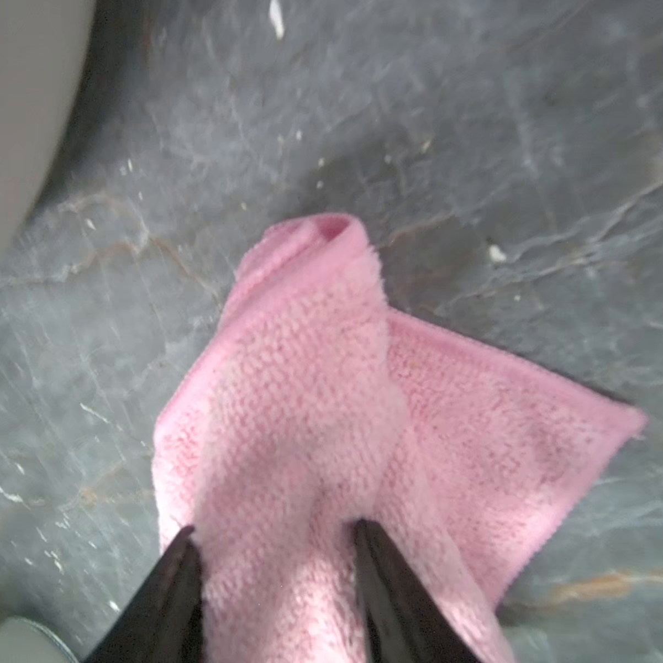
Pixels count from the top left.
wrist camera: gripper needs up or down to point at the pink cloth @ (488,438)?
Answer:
up
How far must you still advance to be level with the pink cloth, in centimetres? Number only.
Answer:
1.7
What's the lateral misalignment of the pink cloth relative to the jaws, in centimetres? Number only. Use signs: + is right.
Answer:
5.6
